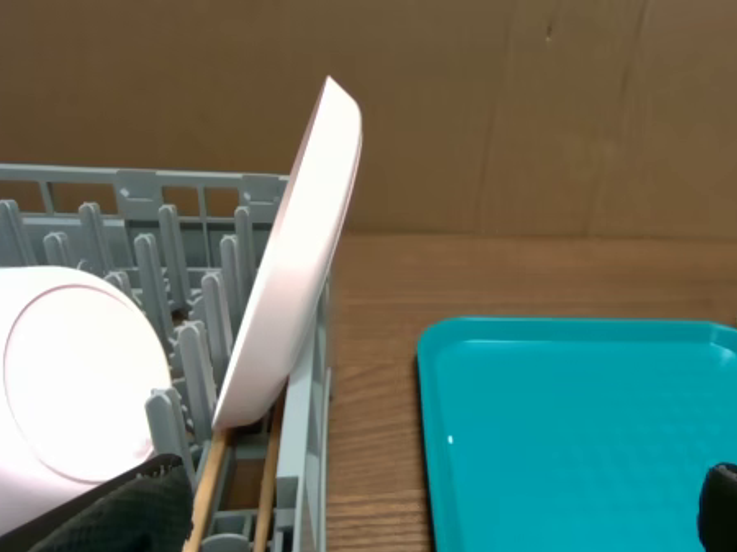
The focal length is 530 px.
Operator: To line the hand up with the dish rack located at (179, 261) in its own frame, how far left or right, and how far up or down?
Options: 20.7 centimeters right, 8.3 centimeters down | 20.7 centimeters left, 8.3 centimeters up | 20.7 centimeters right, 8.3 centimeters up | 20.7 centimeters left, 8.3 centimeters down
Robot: 20.7 centimeters left, 8.3 centimeters down
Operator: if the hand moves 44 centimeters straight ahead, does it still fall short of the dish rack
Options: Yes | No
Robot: No
